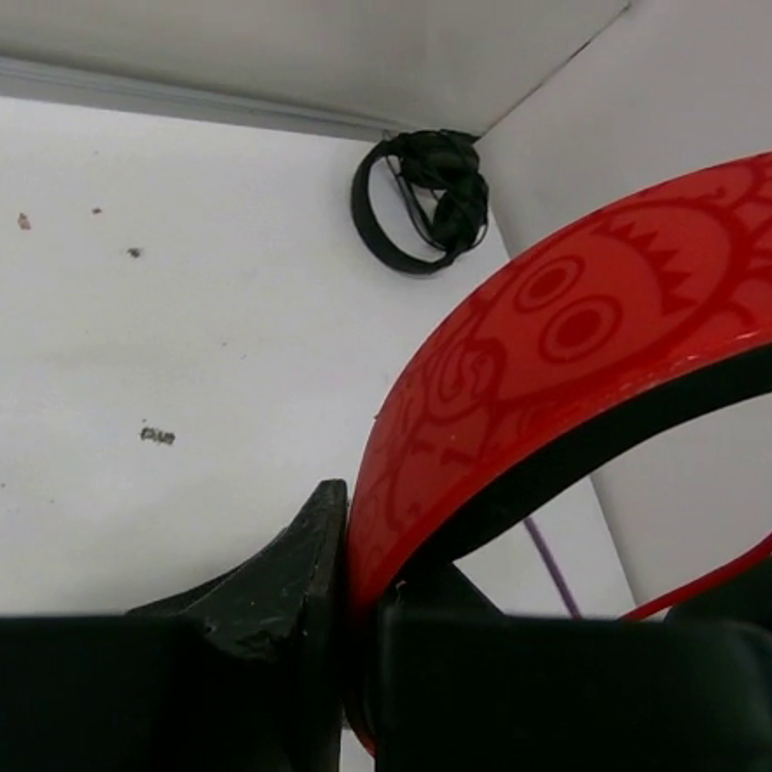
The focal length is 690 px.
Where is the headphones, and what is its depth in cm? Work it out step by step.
Pixel: (439, 161)
Edge pixels: (420, 131), (420, 275)
Apparent size = 275 - 131 = 144 px
Physical size ≈ 16.7 cm
Distance from the camera = focal length * physical size / apparent size = 690 * 16.7 / 144 = 80.0 cm
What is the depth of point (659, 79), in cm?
78.0
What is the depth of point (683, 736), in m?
0.03
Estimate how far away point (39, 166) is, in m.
0.57
